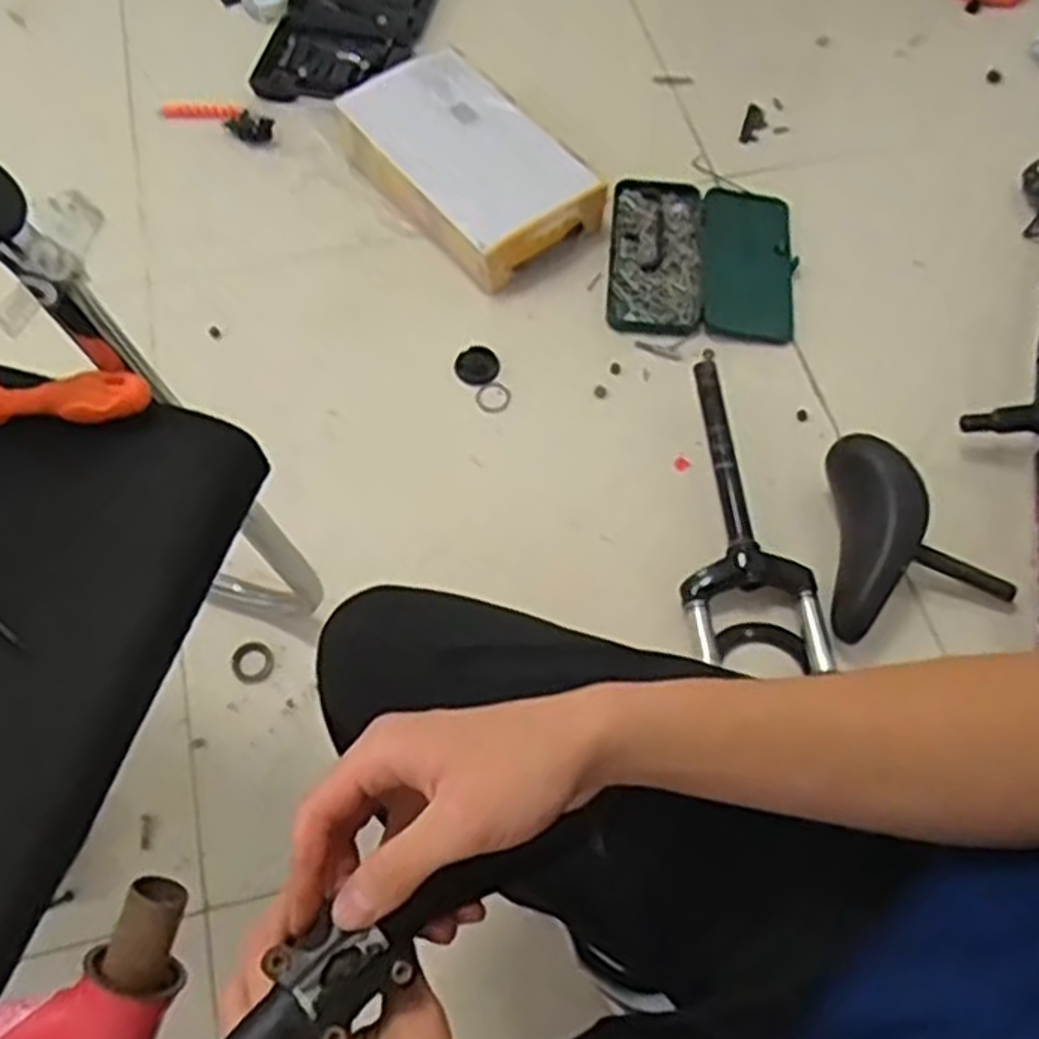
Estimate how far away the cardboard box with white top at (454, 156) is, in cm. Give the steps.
Opposite edges: (377, 76), (554, 247)
True span ~ 32.7 cm
Apparent span = sqrt((554 - 377)**2 + (247 - 76)**2) = 246 px
Focal length ~ 960 px
Depth = focal length * true span / apparent span = 960 * 32.7 / 246 = 127.6 cm
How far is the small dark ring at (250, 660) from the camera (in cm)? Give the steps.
Opposite edges: (230, 663), (275, 663)
True span ~ 4.8 cm
Apparent span = 275 - 230 = 45 px
Depth = focal length * true span / apparent span = 960 * 4.8 / 45 = 102.4 cm
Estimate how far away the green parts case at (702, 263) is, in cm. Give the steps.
Opposite edges: (608, 261), (798, 261)
True span ~ 25.3 cm
Apparent span = 798 - 608 = 190 px
Depth = focal length * true span / apparent span = 960 * 25.3 / 190 = 127.8 cm
